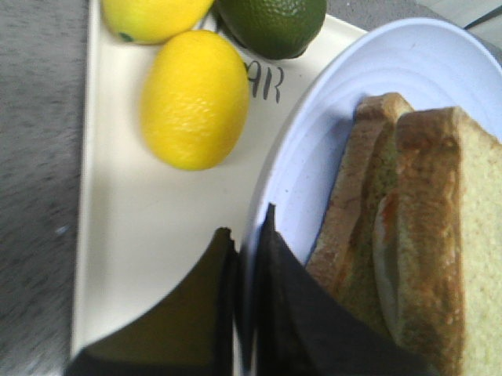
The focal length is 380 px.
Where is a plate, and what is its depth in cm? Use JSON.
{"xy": [150, 215], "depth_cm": 22.0}
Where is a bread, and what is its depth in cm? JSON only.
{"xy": [340, 262], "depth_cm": 16.0}
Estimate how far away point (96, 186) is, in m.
0.205
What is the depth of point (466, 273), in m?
0.122
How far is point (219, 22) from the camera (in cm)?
26.9
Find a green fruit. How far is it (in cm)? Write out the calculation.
Position in the image: (278, 29)
Edge pixels: (230, 29), (319, 29)
Apparent size = 319 - 230 = 89 px
True size: about 6.2 cm
Distance from the camera = focal length * true size / apparent size = 380 * 6.2 / 89 = 26.5 cm
